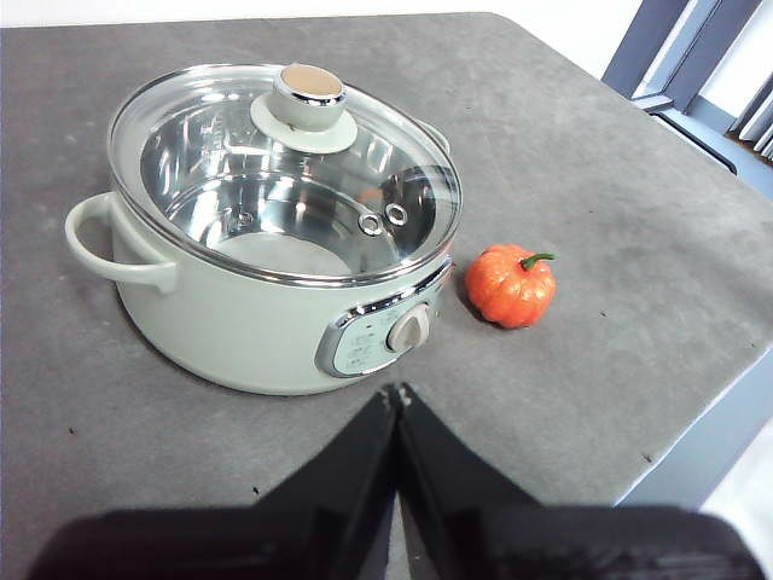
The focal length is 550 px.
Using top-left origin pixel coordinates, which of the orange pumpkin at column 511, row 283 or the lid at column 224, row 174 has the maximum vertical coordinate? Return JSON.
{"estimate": "the orange pumpkin"}
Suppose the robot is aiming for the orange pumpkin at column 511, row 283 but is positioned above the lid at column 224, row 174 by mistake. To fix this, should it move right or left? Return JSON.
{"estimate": "right"}
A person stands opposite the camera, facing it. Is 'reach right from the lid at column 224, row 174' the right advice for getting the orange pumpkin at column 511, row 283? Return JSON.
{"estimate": "no"}
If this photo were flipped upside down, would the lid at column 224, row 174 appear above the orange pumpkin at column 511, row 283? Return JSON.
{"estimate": "no"}
